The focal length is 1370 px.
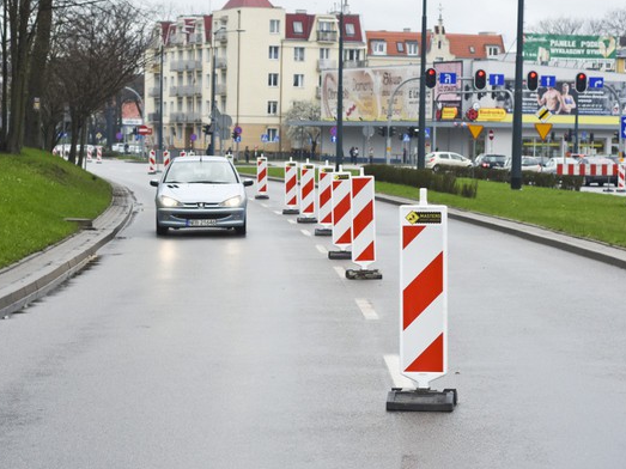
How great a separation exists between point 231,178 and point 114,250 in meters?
4.61

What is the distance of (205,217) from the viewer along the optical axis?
2526 cm

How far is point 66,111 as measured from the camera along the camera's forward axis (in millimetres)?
59002

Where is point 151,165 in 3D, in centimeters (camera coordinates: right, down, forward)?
(-853, -363, 7240)

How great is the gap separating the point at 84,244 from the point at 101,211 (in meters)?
9.73

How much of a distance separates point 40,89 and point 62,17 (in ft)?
8.52

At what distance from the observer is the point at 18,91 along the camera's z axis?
111 feet

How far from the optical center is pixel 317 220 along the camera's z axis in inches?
1092

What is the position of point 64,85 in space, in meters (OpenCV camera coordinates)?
(-10.13, -6.06, 55.88)

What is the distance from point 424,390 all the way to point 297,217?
22.4m

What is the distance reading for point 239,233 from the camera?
25.7 meters

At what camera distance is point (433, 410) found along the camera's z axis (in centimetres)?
817

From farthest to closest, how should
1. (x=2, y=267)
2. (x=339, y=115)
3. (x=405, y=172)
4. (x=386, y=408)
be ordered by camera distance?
(x=339, y=115)
(x=405, y=172)
(x=2, y=267)
(x=386, y=408)

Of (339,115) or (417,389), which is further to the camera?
(339,115)

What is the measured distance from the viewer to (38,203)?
26.4 meters

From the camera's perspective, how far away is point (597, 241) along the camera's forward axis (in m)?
22.3

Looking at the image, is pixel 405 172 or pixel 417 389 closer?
pixel 417 389

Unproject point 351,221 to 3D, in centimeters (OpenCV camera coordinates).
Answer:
(53, -17, 1894)

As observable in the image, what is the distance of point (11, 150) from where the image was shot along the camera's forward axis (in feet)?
120

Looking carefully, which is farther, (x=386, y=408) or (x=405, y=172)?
(x=405, y=172)

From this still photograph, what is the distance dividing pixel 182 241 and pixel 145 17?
25.9 m

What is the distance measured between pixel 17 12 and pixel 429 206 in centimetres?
2594

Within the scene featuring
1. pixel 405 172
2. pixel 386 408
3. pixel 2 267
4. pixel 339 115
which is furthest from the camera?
pixel 339 115
